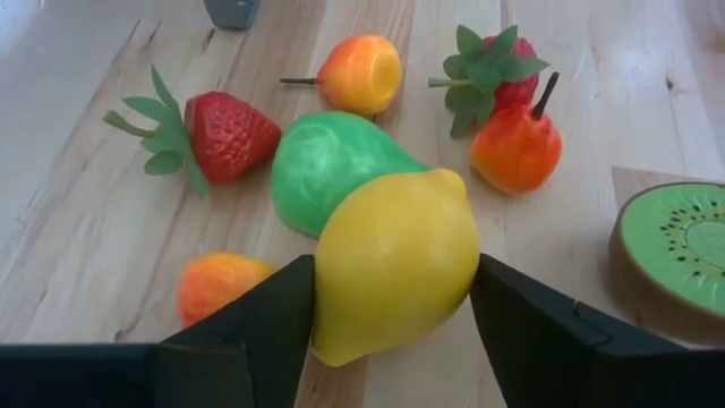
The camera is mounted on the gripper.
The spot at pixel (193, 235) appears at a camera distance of 130 millimeters.
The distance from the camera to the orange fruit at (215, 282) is 95 millimeters.
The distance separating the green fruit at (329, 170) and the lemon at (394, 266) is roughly 45 millimeters.
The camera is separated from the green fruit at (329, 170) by 117 millimeters.
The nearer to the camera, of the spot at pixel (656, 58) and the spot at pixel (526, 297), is the spot at pixel (526, 297).
